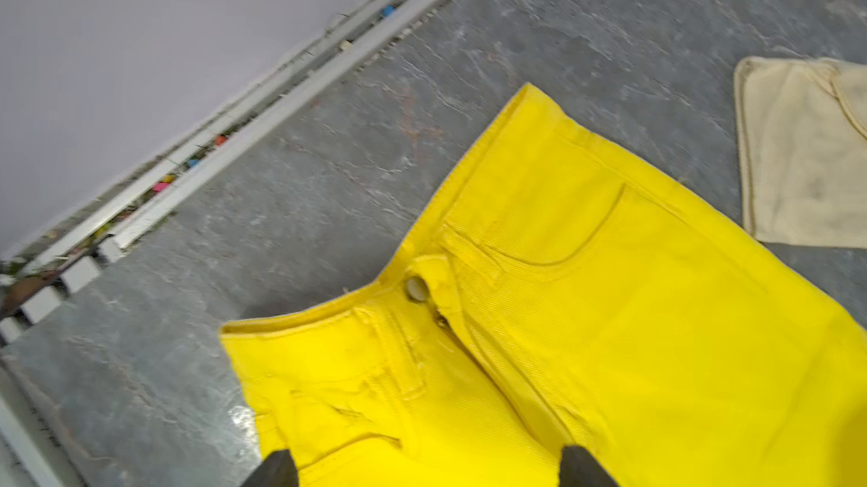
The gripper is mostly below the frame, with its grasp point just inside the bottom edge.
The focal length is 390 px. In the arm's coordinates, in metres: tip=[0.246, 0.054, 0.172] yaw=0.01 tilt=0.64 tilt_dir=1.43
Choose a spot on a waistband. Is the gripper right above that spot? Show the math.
Waistband: at (274, 346)
Where the gripper would land: (389, 380)
Error right in the picture ≈ -0.069 m
Error up in the picture ≈ 0.020 m
Picture right, in the arm's axes = (cos(yaw), sin(yaw)) = (cos(0.01), sin(0.01)) = (1.000, 0.010)
Picture up, in the arm's axes = (-sin(yaw), cos(yaw)) = (-0.010, 1.000)
Move = error right · picture right + error up · picture up = -0.069 · (1.000, 0.010) + 0.020 · (-0.010, 1.000) = (-0.069, 0.019) m
New position = tip + move = (0.246, 0.054) + (-0.069, 0.019) = (0.177, 0.073) m
Distance to move = √((-0.069)² + 0.019²) = 0.072 m
Lined up (within 0.02 m)? 0.072 ≥ 0.02, so no
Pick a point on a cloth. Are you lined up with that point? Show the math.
Cloth: at (854, 137)
Where the gripper would land: (389, 380)
Error right in the picture ≈ 0.354 m
Error up in the picture ≈ 0.161 m
Picture right, in the arm's axes = (cos(yaw), sin(yaw)) = (cos(0.01), sin(0.01)) = (1.000, 0.010)
Picture up, in the arm's axes = (-sin(yaw), cos(yaw)) = (-0.010, 1.000)
Move = error right · picture right + error up · picture up = 0.354 · (1.000, 0.010) + 0.161 · (-0.010, 1.000) = (0.352, 0.165) m
New position = tip + move = (0.246, 0.054) + (0.352, 0.165) = (0.598, 0.219) m
Distance to move = √(0.352² + 0.165²) = 0.389 m
Lined up (within 0.02 m)? 0.389 ≥ 0.02, so no
